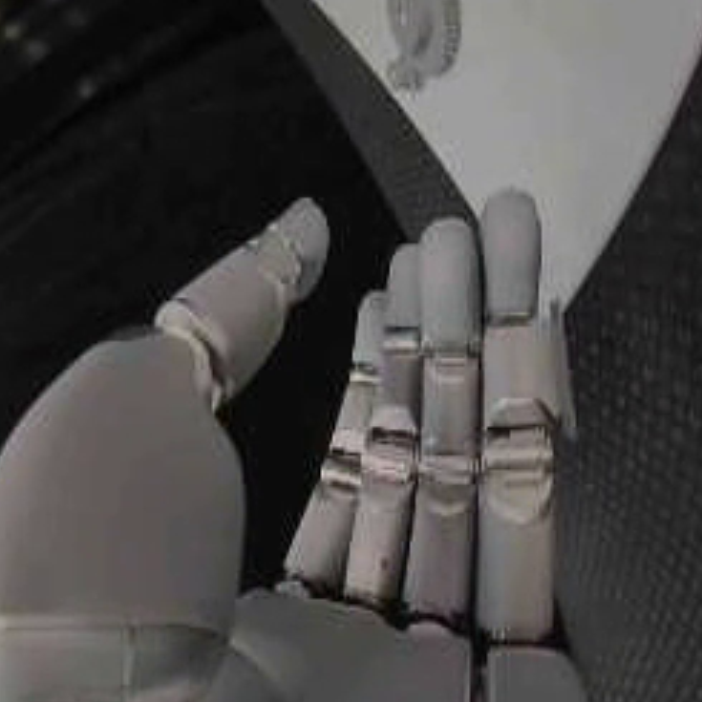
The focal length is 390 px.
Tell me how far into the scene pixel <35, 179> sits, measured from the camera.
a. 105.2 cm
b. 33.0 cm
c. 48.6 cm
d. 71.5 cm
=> a.
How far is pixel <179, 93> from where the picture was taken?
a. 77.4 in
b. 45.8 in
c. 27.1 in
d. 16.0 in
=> b.
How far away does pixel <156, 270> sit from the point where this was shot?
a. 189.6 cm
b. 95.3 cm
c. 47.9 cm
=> b.
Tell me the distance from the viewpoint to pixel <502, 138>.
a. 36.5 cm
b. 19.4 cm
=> b.
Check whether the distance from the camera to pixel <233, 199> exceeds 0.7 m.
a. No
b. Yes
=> b.
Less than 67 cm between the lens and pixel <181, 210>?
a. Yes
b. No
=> b.
